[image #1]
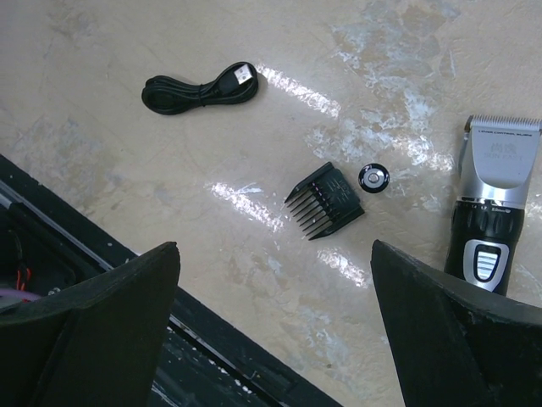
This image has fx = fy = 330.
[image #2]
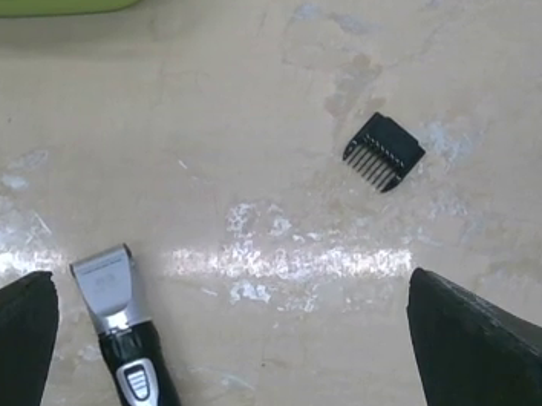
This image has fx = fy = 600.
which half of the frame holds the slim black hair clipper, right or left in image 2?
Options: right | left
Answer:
left
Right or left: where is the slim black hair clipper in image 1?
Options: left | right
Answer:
right
